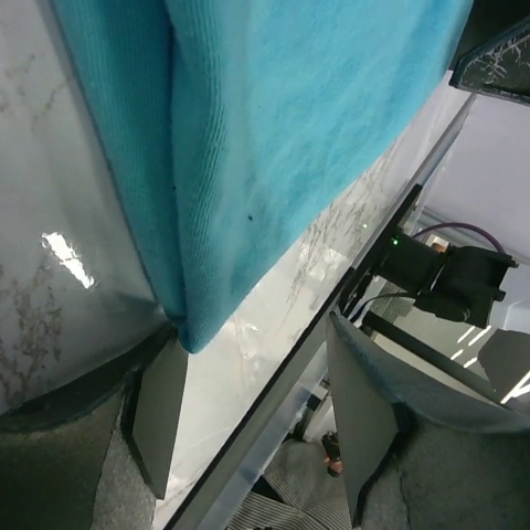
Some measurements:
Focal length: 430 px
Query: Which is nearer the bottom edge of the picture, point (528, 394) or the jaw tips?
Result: Point (528, 394).
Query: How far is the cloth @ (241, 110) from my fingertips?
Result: 80 millimetres.
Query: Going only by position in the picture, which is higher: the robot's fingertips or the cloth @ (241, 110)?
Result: The cloth @ (241, 110).
